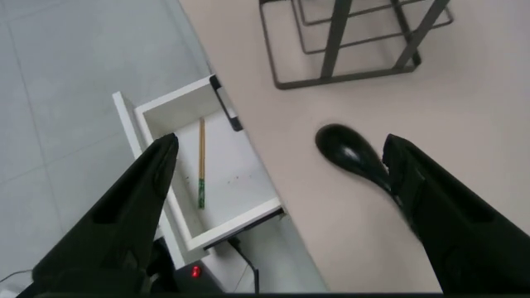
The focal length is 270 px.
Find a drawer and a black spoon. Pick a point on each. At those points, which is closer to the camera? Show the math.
Drawer: pixel (242, 199), depth ≈ 65.7 cm
Black spoon: pixel (344, 148), depth ≈ 23.8 cm
Compare the depths: 23.8 < 65.7
Answer: black spoon
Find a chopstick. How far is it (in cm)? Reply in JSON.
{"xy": [201, 129], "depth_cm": 70.7}
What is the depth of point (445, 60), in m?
0.292
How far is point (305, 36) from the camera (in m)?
0.297
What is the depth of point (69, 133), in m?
1.130
